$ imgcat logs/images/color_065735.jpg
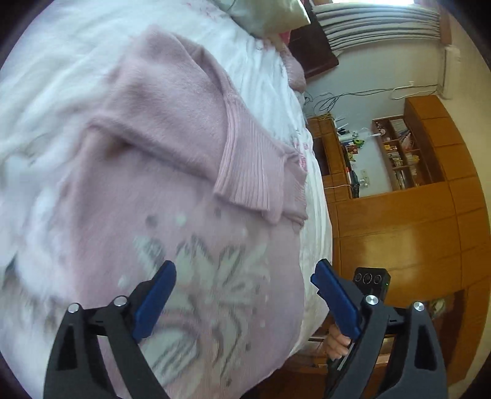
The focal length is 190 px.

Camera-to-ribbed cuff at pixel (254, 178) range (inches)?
11.7 inches.

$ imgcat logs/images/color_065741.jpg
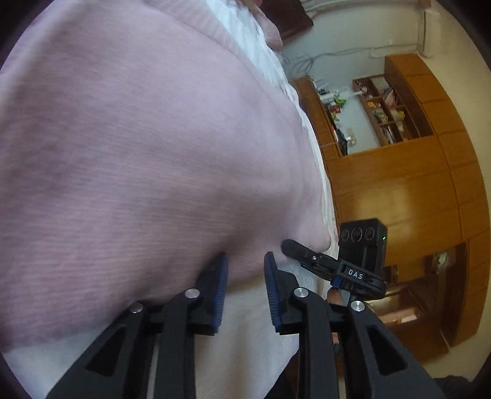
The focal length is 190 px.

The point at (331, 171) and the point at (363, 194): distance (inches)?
15.2 inches.

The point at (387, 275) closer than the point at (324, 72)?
Yes.

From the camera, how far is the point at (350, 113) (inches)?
83.7 inches.

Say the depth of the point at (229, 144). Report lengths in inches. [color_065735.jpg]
9.6 inches.

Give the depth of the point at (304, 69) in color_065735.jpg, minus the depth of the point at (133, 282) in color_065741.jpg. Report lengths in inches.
52.8 inches.

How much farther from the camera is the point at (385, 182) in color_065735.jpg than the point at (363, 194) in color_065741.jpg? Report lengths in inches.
19.3 inches.

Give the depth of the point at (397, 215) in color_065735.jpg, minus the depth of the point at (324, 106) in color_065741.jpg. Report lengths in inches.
-17.9 inches.

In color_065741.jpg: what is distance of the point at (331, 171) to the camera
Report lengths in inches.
67.0 inches.

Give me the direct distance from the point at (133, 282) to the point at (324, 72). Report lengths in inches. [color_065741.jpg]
106.5 inches.

